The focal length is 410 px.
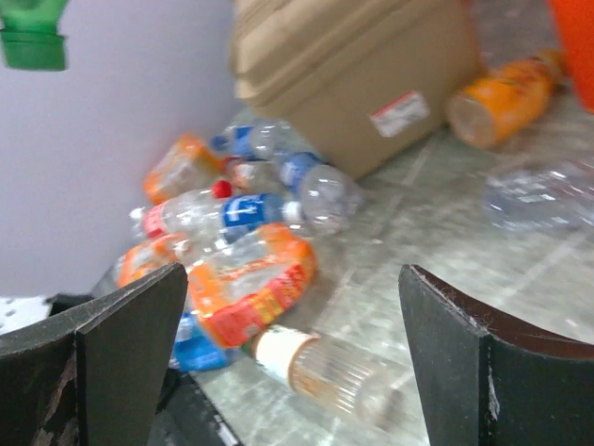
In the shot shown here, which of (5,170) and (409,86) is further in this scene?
(5,170)

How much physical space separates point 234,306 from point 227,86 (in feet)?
1.98

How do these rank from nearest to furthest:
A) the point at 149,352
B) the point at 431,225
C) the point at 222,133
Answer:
the point at 149,352 → the point at 431,225 → the point at 222,133

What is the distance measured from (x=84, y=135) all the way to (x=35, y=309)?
0.37 metres

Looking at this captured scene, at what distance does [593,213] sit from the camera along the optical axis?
0.33 metres

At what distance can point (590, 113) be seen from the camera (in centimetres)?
37.9

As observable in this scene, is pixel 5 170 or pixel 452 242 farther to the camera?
pixel 5 170

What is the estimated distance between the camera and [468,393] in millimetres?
86

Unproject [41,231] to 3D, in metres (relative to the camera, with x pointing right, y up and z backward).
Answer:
(-0.455, -0.015, -0.737)

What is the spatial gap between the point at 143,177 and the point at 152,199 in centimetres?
9.3

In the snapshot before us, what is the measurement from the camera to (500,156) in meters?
0.41

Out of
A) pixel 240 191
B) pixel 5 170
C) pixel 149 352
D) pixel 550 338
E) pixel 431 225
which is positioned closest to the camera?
pixel 550 338

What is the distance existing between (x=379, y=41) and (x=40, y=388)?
1.260 feet

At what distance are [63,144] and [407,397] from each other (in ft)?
2.27

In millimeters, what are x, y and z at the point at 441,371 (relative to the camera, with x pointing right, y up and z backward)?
(37, -38, -102)

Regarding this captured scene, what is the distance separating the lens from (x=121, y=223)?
81.6 centimetres

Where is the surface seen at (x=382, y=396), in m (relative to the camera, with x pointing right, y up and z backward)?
(0.072, -0.145, -0.339)

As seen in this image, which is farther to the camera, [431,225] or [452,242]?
[431,225]

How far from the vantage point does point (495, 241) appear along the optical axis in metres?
0.37

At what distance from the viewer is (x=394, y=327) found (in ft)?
1.27

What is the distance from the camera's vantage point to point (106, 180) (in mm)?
779

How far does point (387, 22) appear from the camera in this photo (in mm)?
362

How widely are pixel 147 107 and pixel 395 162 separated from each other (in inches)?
20.56
